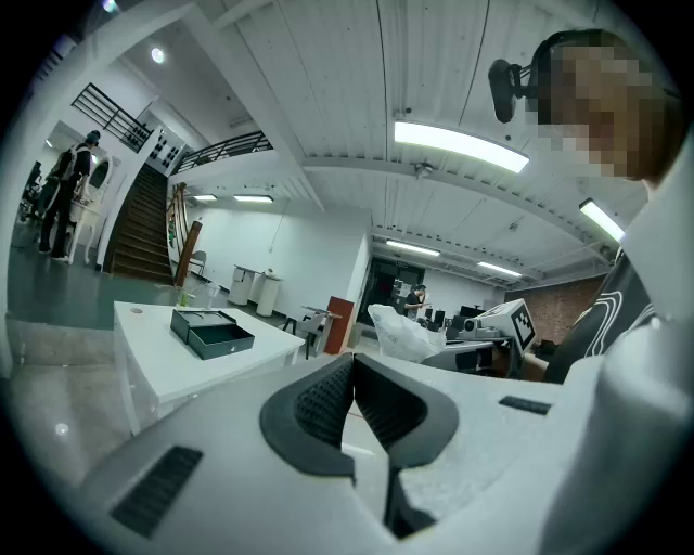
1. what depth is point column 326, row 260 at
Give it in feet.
10.4 feet.
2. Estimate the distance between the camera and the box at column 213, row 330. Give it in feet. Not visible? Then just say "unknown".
1.7 feet.
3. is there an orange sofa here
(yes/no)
No.
